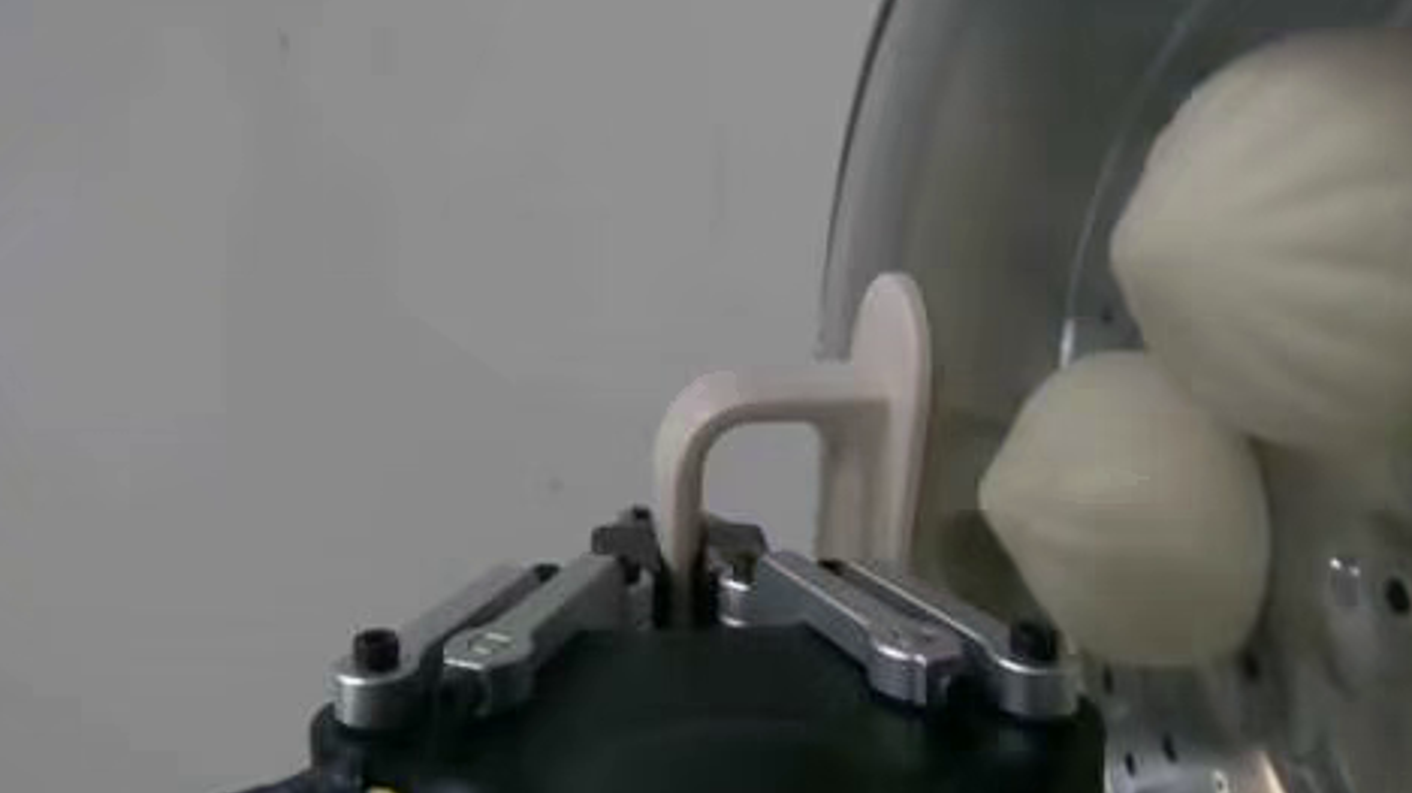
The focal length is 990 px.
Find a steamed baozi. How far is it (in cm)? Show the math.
Pixel: (1341, 248)
Edge pixels: (1341, 31), (1341, 444)
Span in pixels = 444 - 31 = 413 px
Real span ~ 7.5 cm
Depth = focal length * real span / span in pixels = 990 * 7.5 / 413 = 18.0 cm
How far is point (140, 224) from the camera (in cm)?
50.5
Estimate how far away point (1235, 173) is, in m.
0.18
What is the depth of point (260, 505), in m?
0.53
